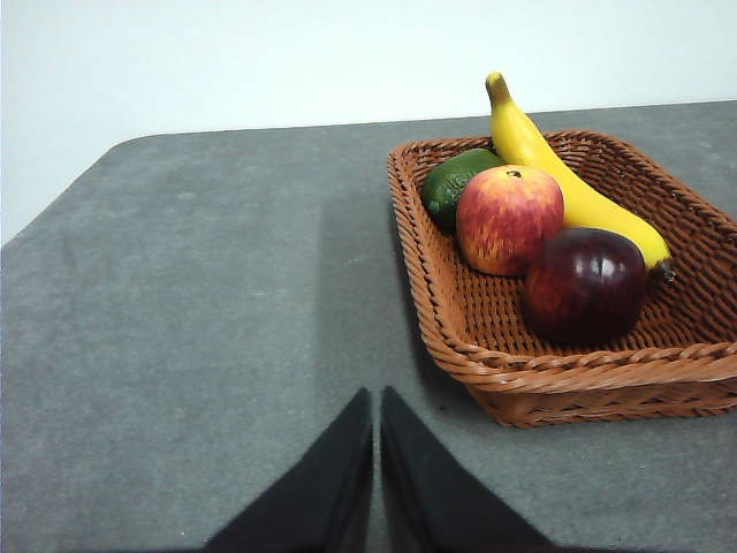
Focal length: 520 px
Input: up or down, end-effector frame, gripper line to the banana at pixel <521, 144>, how far
(1) 1.0 inches up (2) 1.0 inches down
Output: 1
Input: how far the basket at pixel <671, 368> from gripper fingers
(1) 3.4 inches (2) 5.6 inches
Output: 2
Input: Would the dark maroon plum at pixel <587, 279> remain out ahead of the end effector after it moves 3 inches forward?
(1) No (2) Yes
Output: 2
Input: Forward gap along the tool axis between gripper tips and the banana at pixel <521, 144>?
(1) 8.4 inches (2) 12.0 inches
Output: 2
